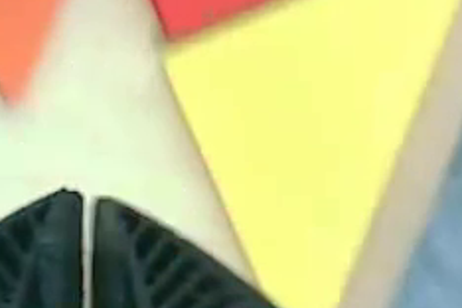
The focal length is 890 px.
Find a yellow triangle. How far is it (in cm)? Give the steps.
Pixel: (301, 93)
Endpoints: (187, 40), (405, 128)
Apparent size = sqrt((405 - 187)^2 + (128 - 40)^2) = 235 px
True size: about 4.4 cm
Distance = focal length * true size / apparent size = 890 * 4.4 / 235 = 16.7 cm
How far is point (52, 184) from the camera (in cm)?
18.3
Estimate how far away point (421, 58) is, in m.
0.168
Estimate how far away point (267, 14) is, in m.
0.171
